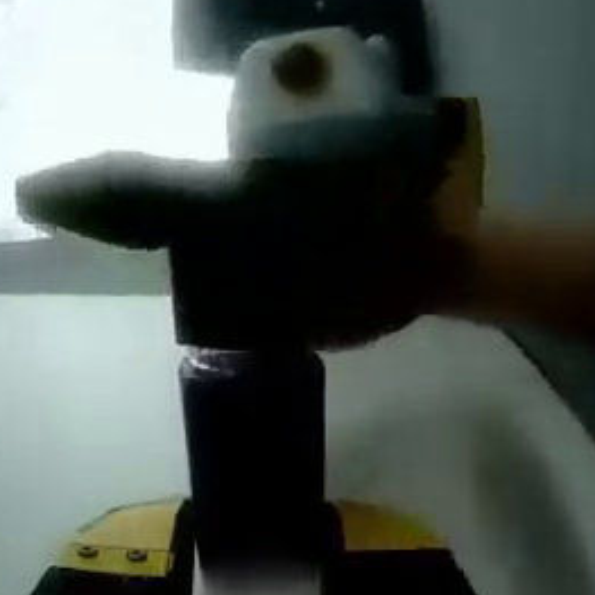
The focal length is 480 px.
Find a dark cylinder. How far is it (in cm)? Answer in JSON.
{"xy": [252, 403], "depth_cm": 9.6}
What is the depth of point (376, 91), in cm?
17.8
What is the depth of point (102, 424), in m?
0.30
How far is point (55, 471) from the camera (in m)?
0.23
